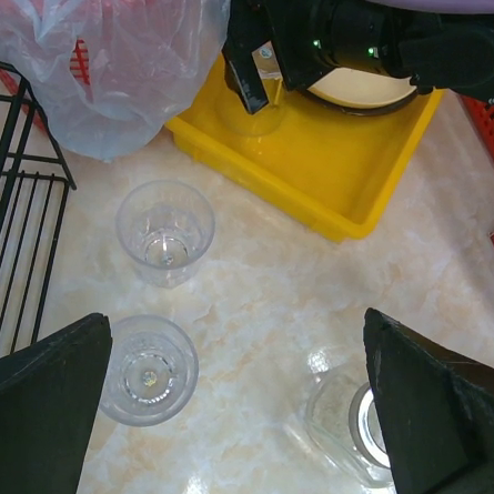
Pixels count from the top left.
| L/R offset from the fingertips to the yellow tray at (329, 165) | 4.4 in to the right |
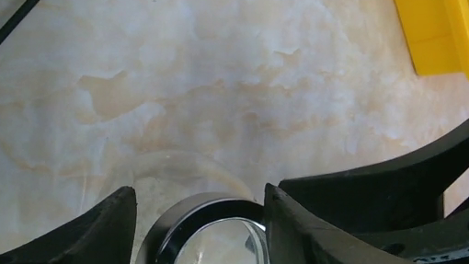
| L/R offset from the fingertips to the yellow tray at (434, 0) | 8.0 in to the right |
